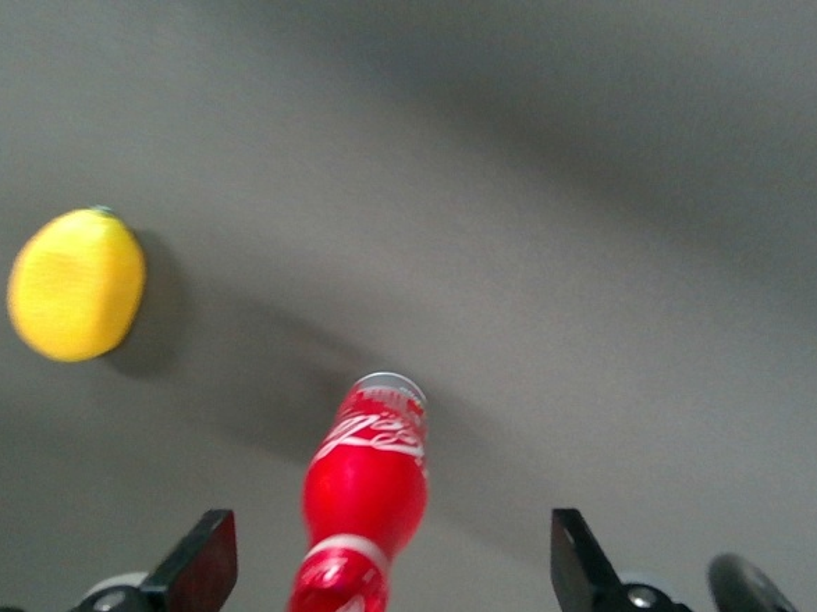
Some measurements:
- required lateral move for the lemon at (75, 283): left
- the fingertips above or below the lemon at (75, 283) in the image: below
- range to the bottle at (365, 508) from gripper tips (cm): 2
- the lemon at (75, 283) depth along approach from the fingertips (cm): 11
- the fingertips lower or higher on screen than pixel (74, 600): higher
